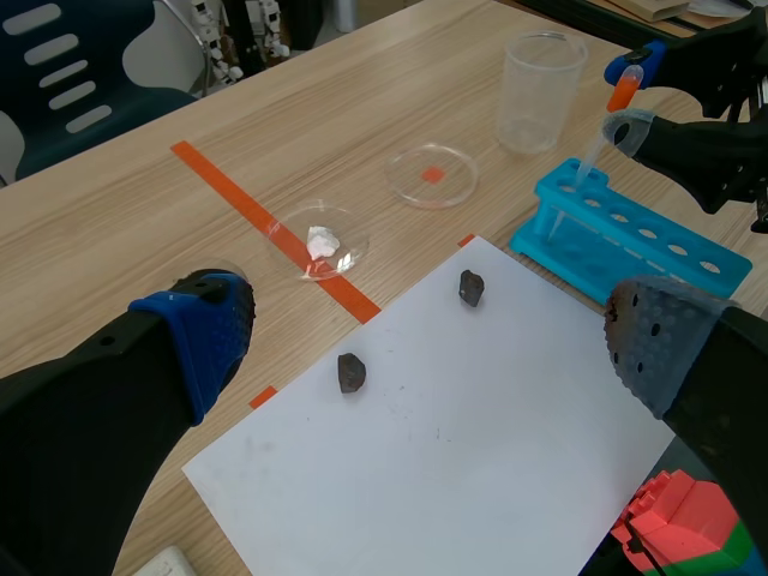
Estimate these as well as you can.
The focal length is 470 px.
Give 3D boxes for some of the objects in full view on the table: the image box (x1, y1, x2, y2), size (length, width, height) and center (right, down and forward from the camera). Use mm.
1. blue test tube rack: [510, 158, 752, 304], [150, 92, 74], [187, -37, 366] mm

